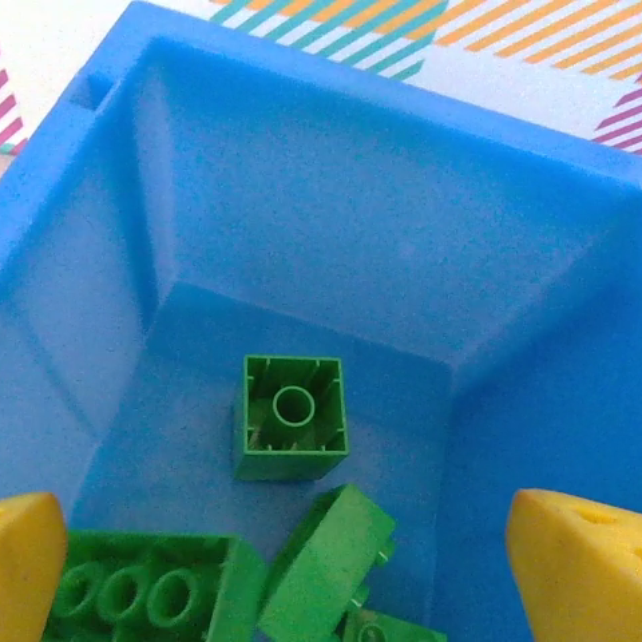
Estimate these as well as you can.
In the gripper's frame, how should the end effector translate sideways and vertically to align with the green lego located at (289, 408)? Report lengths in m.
Right by 0.002 metres and down by 0.028 metres.
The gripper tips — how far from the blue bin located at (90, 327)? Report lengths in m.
0.086 metres.
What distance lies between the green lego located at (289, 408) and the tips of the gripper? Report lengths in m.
0.080 metres.
